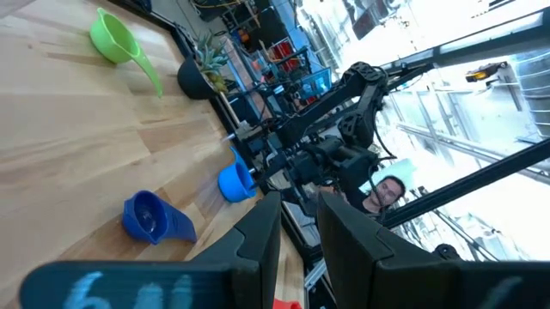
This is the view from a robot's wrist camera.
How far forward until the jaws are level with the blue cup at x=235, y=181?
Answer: 0.382 m
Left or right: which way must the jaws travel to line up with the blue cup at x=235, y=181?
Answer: Left
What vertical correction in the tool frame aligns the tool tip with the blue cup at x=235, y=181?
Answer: 0.168 m down
